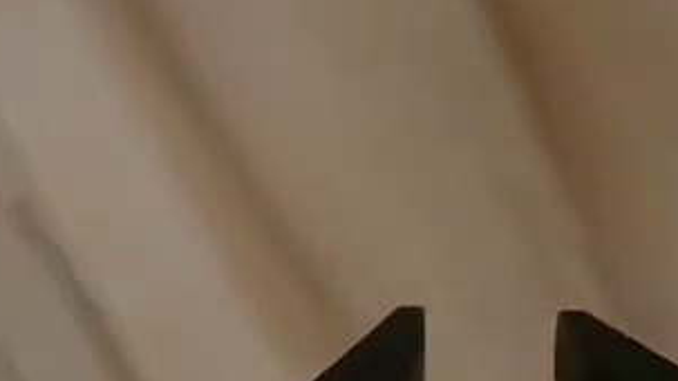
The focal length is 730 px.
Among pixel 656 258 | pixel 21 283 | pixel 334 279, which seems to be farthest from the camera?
pixel 21 283

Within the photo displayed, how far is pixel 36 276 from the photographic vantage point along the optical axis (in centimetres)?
23.0

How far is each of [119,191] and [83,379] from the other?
0.219 feet

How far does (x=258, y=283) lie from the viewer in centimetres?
20.6

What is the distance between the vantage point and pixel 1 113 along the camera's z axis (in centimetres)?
21.6

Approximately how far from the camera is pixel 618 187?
166mm

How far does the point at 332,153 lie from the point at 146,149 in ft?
0.173

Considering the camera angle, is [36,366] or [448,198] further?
[36,366]

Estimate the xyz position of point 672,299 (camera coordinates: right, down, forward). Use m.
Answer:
(0.083, 0.027, 0.169)

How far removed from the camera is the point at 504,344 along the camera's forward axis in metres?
0.187

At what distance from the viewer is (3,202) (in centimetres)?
22.5

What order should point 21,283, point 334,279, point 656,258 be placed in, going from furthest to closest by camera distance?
point 21,283 → point 334,279 → point 656,258

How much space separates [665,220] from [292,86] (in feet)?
0.319

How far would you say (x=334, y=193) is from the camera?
0.190 metres

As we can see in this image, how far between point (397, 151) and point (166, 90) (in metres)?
0.063

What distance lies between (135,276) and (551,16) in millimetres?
137

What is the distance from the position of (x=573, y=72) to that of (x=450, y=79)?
0.095 feet

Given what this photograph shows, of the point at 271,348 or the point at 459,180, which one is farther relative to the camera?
the point at 271,348

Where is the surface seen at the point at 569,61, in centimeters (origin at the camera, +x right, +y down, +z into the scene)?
(5.3, -3.0, 16.2)

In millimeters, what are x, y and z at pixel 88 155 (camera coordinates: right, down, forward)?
(-68, -9, 211)

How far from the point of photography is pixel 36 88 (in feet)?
0.688

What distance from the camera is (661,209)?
164 mm

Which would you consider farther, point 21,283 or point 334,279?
point 21,283
